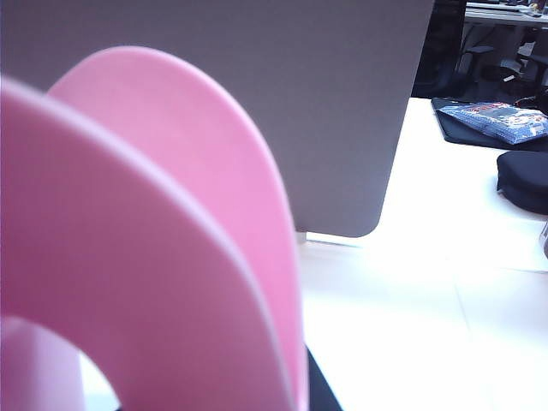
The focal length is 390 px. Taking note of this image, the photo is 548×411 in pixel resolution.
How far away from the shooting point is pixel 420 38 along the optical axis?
1.234 ft

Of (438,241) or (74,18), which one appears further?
(438,241)

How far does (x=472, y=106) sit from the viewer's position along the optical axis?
3.214 feet

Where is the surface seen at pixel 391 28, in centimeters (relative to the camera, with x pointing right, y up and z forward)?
(10.7, 16.7, 37.3)

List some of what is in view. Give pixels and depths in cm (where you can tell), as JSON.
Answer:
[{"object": "pink handle", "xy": [155, 241]}, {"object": "black bag", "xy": [522, 180], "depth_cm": 62.4}, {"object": "blue package", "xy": [501, 120], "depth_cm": 87.5}]

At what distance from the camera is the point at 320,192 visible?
1.595ft

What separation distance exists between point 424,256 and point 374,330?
0.16 meters

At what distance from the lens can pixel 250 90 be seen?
42.4 centimetres

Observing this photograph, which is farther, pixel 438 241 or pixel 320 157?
pixel 438 241

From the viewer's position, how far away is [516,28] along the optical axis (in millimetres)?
3123

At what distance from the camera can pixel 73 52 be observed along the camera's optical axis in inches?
16.89

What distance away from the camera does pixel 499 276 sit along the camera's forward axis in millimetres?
505

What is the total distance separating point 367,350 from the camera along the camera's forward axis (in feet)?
1.31

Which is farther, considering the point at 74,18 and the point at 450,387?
the point at 74,18

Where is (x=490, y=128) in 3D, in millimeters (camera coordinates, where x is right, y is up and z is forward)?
(468, 169, 866)

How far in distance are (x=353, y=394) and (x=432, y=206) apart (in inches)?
14.77

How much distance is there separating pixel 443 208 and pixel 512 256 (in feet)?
0.42

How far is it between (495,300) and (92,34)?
1.793 ft
